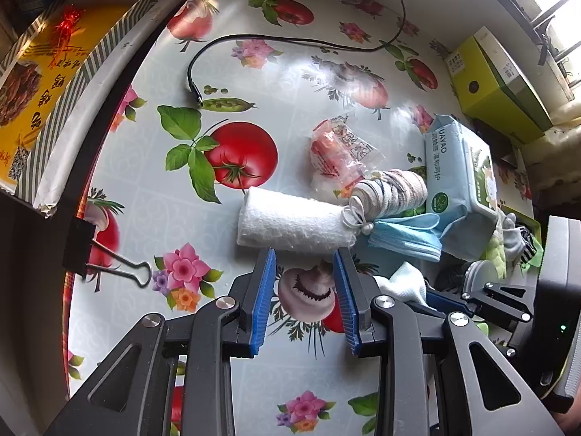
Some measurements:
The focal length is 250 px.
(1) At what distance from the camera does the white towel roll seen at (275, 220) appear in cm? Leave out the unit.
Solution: 19.7
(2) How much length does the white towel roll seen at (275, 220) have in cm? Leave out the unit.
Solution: 10.0
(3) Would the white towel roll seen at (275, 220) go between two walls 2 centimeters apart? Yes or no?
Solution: no
